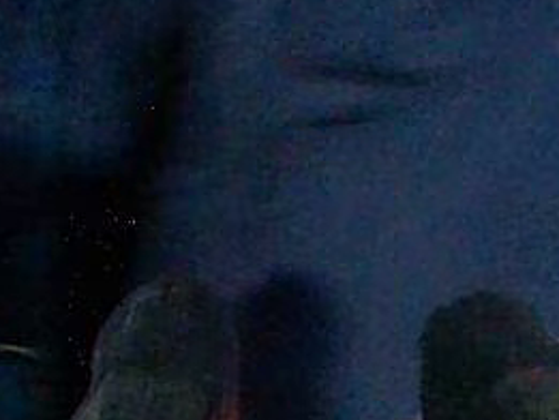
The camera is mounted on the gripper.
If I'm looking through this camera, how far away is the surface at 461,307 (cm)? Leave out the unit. 9.1
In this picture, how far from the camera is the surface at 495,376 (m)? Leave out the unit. 0.075
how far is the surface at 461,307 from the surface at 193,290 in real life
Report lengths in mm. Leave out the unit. 28
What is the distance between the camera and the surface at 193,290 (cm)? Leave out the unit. 9.1
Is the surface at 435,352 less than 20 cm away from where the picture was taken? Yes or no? Yes.
